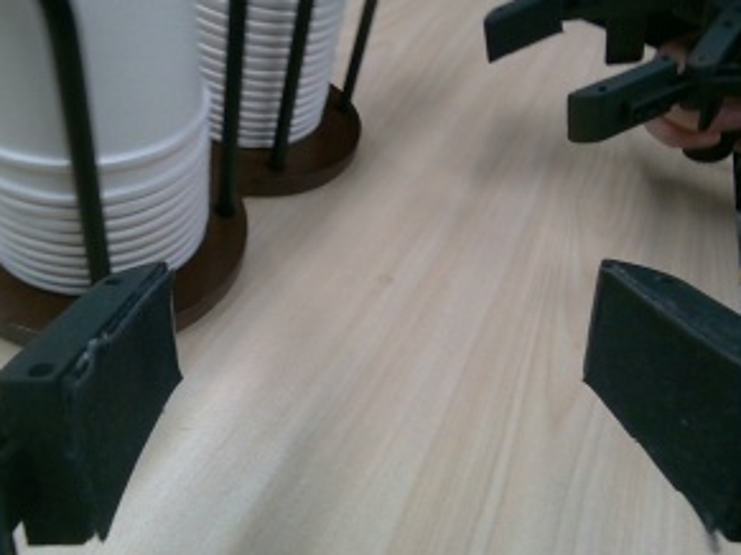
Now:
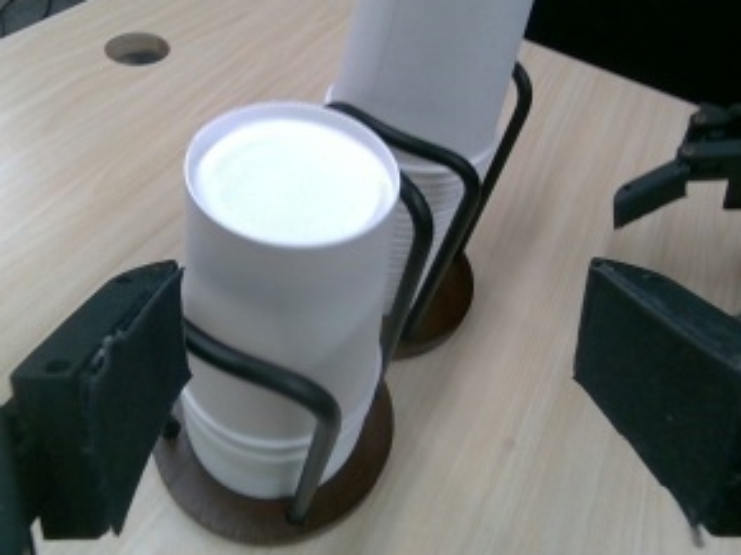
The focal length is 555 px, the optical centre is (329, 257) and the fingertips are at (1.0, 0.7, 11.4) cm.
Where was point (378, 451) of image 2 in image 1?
[219, 271]
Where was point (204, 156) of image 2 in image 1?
out of view
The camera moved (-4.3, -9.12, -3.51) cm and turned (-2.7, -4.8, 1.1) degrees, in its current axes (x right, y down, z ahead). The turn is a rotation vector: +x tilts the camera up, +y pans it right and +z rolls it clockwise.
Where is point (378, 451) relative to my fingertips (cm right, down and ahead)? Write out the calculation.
Match in image 1: (219, 271)
Lens distortion: small
Corrected for the turn = (219, 271) rotated by (2.7, 4.8, -1.1) degrees = (267, 246)
Disparity in y = 246 - 451 = -205 px
Pixels from centre = 246 - 257 = -11 px
Depth = (focal length × move down - pixels from centre × move ahead) / disparity = (555 × (-9.12) - (-11) × (-3.51)) / (-205) = (-5061.6 - 38.61) / (-205) = -5100.21 / (-205) = 24.9 cm
Right of the camera = (x - centre x) × depth / focal length = (378 - 329) × 24.9 / 555 = 2.2 cm
Down from the camera = (y - centre y) × depth / focal length = (451 - 257) × 24.9 / 555 = 8.7 cm
From the fingertips = (right, down, depth) - fingertips = (2.2, 8.7, 24.9) - (1.0, 0.7, 11.4) = (1.2, 8.0, 13.5) cm
Between the fingers? no
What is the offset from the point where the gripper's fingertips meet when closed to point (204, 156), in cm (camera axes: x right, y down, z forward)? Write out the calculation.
Match in image 1: out of view, so can't triangulate
Depth ≈ 14.2 cm
Right of the camera = (x - centre x) × depth / focal length = (204 - 329) × 14.2 / 555 = -3.2 cm
Down from the camera = (y - centre y) × depth / focal length = (156 - 257) × 14.2 / 555 = -2.6 cm
From the fingertips = (right, down, depth) - fingertips = (-3.2, -2.6, 14.2) - (1.0, 0.7, 11.4) = (-4.2, -3.3, 2.8) cm
Between the fingers? no
